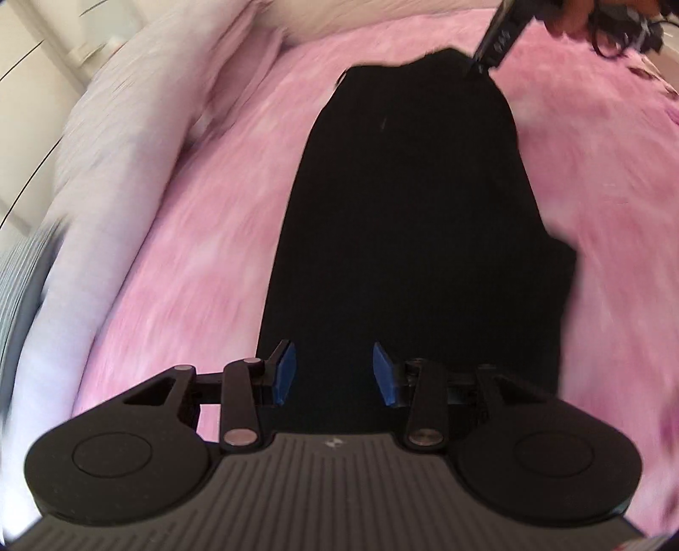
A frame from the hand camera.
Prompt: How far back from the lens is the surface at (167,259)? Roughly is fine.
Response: 16 in

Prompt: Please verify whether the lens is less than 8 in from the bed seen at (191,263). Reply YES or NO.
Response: NO

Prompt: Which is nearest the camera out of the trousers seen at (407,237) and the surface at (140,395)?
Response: the surface at (140,395)

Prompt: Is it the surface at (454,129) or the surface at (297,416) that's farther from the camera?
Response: the surface at (454,129)

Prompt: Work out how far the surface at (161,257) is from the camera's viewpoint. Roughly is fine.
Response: 16 in

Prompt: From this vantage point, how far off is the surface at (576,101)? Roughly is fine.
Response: 10 in

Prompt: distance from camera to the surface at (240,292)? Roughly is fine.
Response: 13 in

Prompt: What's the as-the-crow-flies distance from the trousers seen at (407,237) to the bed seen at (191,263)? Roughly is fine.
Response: 11 in

